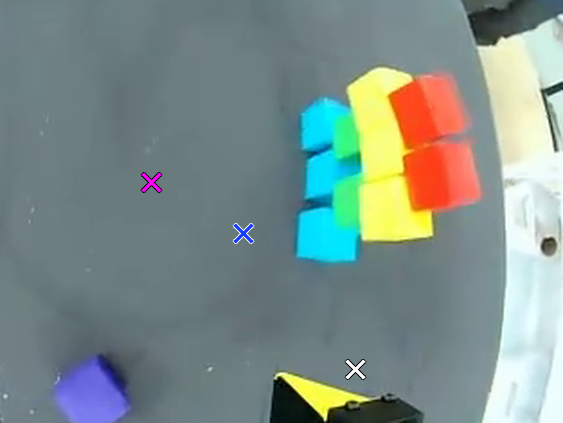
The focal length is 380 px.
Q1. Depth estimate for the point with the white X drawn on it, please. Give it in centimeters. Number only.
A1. 27.7

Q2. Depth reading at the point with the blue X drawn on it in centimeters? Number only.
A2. 24.3

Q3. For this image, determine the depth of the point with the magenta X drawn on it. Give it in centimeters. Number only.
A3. 21.7

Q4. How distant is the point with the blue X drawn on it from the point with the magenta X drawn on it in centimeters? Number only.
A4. 6.6

